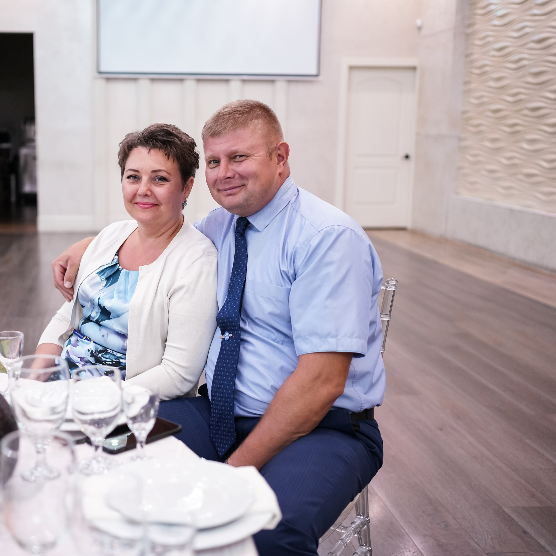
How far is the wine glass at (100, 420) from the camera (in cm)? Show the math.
Endpoints: (94, 365), (101, 473)
Real size ≈ 16.7 cm
Size in pixels = √((101 − 94)² + (473 − 365)²) = 108 px
Focal length ≈ 810 px
Distance from the camera = focal length × real size ÷ size in pixels = 810 × 16.7 ÷ 108 = 125.2 cm
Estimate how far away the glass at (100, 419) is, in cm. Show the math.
Endpoints: (94, 365), (102, 472)
Real size ≈ 16.6 cm
Size in pixels = √((102 − 94)² + (472 − 365)²) = 107 px
Distance from the camera = focal length × real size ÷ size in pixels = 810 × 16.6 ÷ 107 = 125.7 cm
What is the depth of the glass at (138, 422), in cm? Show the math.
Endpoints: (140, 386), (142, 459)
Real size ≈ 11.4 cm
Size in pixels = √((142 − 140)² + (459 − 386)²) = 73 px
Distance from the camera = focal length × real size ÷ size in pixels = 810 × 11.4 ÷ 73 = 126.5 cm
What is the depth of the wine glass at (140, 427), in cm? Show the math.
Endpoints: (140, 386), (144, 458)
Real size ≈ 11.4 cm
Size in pixels = √((144 − 140)² + (458 − 386)²) = 72 px
Distance from the camera = focal length × real size ÷ size in pixels = 810 × 11.4 ÷ 72 = 128.2 cm
